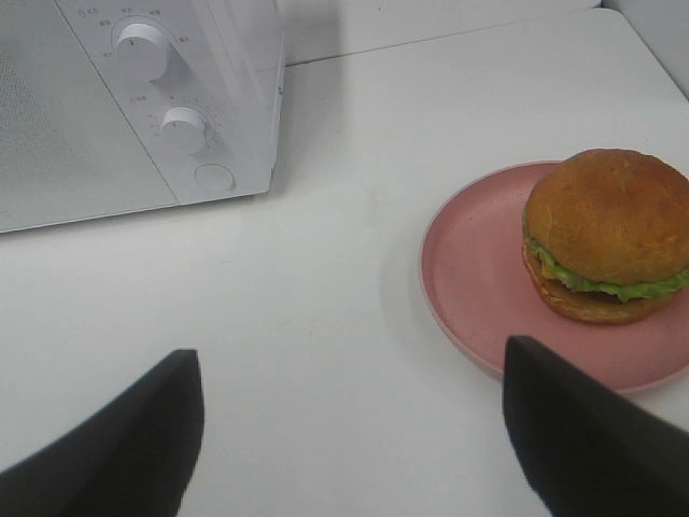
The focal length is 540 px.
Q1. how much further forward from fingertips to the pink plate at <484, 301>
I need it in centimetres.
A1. 27.3 centimetres.

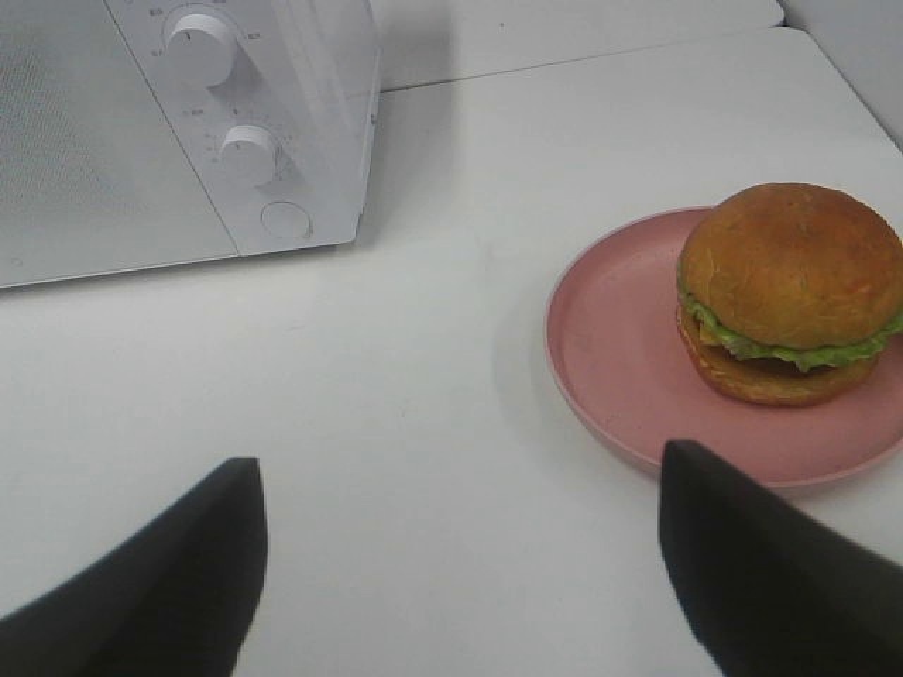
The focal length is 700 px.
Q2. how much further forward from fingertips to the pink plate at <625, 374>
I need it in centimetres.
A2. 28.7 centimetres.

